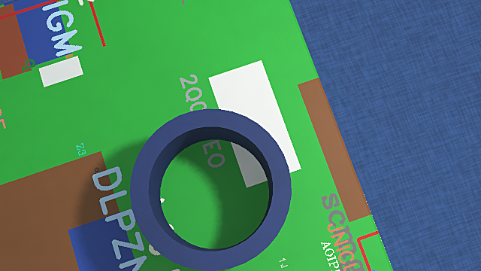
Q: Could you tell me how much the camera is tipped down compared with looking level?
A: approximately 80 deg
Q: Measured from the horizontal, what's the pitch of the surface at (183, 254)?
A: approximately 0 deg
